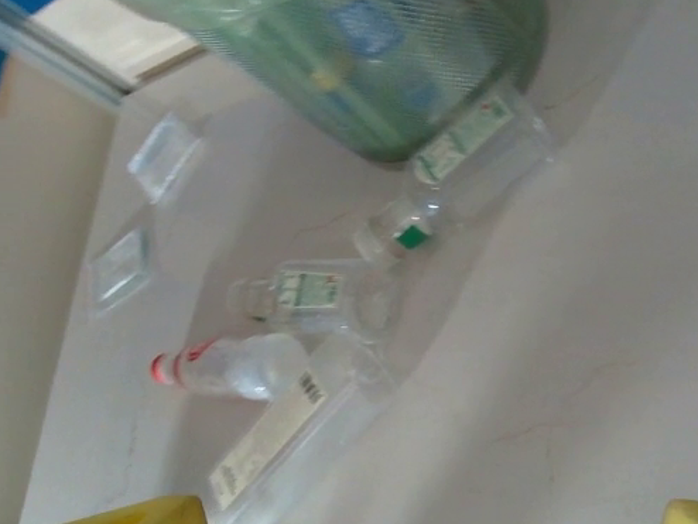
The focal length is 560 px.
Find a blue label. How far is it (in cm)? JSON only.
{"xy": [369, 28], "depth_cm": 33.6}
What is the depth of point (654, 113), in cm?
38.2
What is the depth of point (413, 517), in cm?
39.6
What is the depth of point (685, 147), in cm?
36.4
